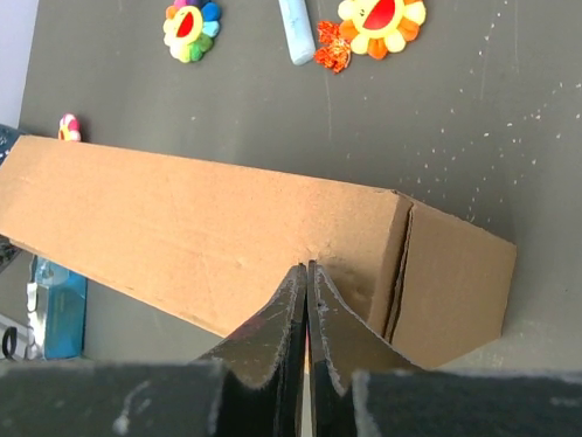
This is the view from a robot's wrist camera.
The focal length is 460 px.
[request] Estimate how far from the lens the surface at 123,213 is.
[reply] 8.5 inches.
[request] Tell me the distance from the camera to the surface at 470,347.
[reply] 9.2 inches.
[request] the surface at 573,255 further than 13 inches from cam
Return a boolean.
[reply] False
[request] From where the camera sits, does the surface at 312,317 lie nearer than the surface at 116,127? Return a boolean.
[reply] True
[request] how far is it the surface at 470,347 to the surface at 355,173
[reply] 6.6 inches.
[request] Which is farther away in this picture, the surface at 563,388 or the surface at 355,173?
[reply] The surface at 355,173.
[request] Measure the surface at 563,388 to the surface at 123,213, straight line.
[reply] 8.2 inches.
